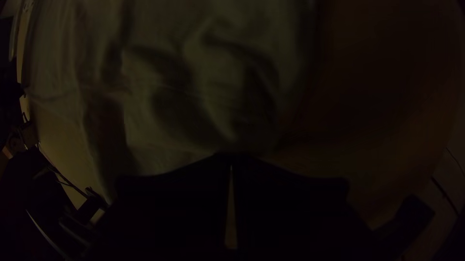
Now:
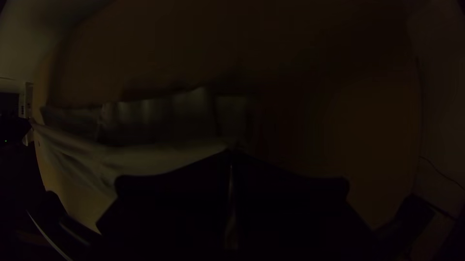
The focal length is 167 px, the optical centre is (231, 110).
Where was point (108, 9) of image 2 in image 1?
out of view
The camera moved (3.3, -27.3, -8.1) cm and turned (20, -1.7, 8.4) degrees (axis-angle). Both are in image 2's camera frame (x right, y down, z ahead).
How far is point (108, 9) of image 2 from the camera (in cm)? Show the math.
In image 1: out of view, so can't triangulate
Depth by eye ~ 21.1 cm
